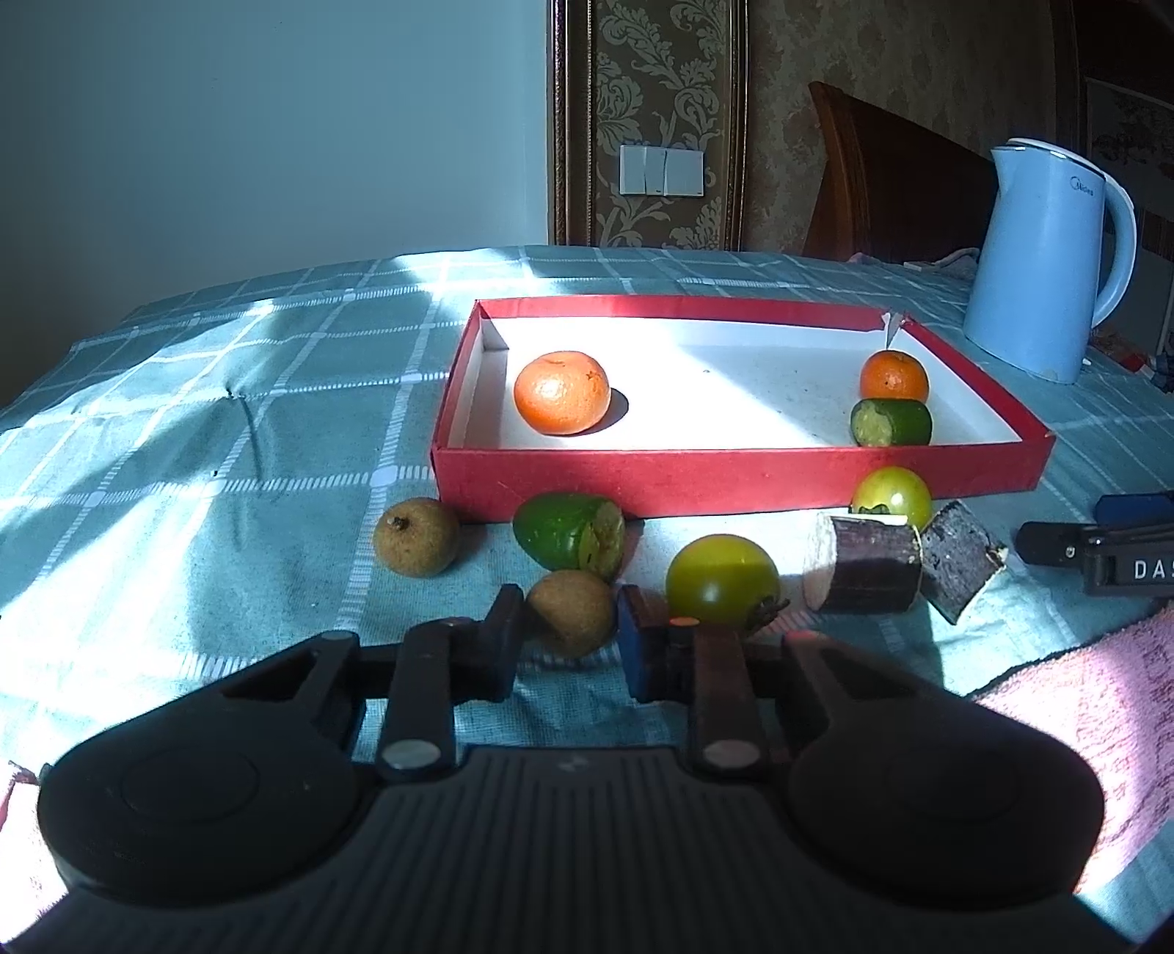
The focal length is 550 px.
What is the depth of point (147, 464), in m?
0.239
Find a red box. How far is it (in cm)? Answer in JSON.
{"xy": [739, 392], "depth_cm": 30.5}
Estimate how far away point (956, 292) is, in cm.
64.0
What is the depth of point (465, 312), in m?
0.431
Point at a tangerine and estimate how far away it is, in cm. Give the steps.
Position in the image: (560, 392)
Edges: (513, 393), (610, 393)
Size in pixels = 610 - 513 = 97 px
Real size ≈ 4.4 cm
Distance = focal length × real size / size in pixels = 550 × 4.4 / 97 = 24.9 cm
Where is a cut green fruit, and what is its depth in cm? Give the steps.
Position in the image: (564, 531)
Edges: (512, 522), (623, 541)
Size in pixels = √((623 - 512)² + (541 - 522)²) = 113 px
Real size ≈ 3.7 cm
Distance = focal length × real size / size in pixels = 550 × 3.7 / 113 = 18.0 cm
